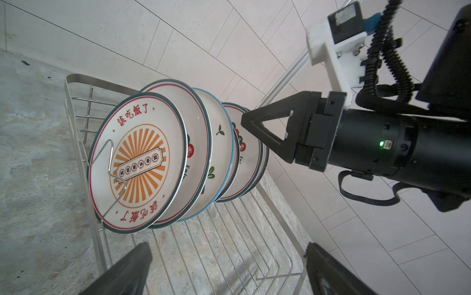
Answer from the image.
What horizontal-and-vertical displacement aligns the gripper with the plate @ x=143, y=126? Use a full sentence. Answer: To center the plate @ x=143, y=126 on the tool axis, the gripper moves 12.2 cm left and 1.6 cm up.
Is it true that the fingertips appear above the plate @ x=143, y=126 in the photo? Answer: No.
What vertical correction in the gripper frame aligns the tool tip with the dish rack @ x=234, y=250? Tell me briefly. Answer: Move 24.8 cm down.
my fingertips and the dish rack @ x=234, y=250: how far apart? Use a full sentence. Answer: The gap between the jaw tips and the dish rack @ x=234, y=250 is about 30.6 cm.
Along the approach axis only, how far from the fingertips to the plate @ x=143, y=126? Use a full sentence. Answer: Only counting the approach direction, the plate @ x=143, y=126 is forward of the fingertip plane by 17.7 cm.
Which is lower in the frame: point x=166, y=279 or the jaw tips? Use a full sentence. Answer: Point x=166, y=279 is lower in the frame.
